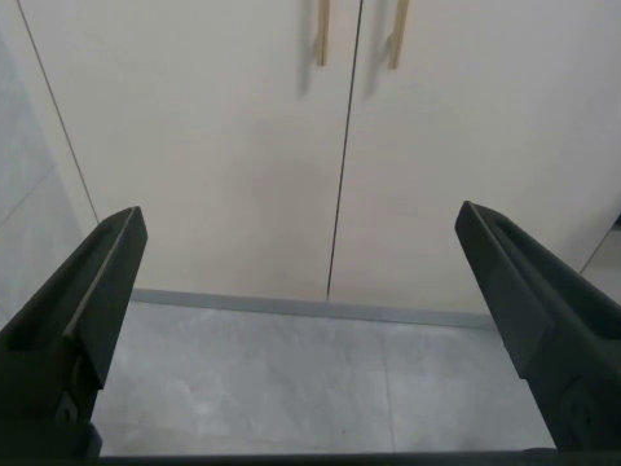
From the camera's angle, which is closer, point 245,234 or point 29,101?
point 29,101

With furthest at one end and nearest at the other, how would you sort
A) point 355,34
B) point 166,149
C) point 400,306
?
point 400,306 > point 166,149 > point 355,34

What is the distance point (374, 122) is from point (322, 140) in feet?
0.234

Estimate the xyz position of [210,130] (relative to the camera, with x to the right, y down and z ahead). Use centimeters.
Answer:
(-13.7, -14.0, 56.3)

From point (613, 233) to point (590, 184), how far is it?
0.103m

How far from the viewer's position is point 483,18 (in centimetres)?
47.8

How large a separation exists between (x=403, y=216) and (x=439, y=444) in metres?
0.399

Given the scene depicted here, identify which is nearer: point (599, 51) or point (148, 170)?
point (599, 51)

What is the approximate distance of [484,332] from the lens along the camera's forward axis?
908mm

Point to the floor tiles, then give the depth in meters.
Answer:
(286, 387), 0.778 meters

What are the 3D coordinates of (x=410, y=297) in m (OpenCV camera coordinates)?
(0.182, 0.118, 0.790)

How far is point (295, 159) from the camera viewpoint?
597 mm

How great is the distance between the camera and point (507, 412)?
78.1 centimetres

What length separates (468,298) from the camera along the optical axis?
0.789 m

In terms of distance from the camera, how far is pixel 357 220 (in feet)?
2.205

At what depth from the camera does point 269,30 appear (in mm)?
481

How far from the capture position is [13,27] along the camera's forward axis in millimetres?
467

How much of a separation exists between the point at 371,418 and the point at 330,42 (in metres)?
0.615
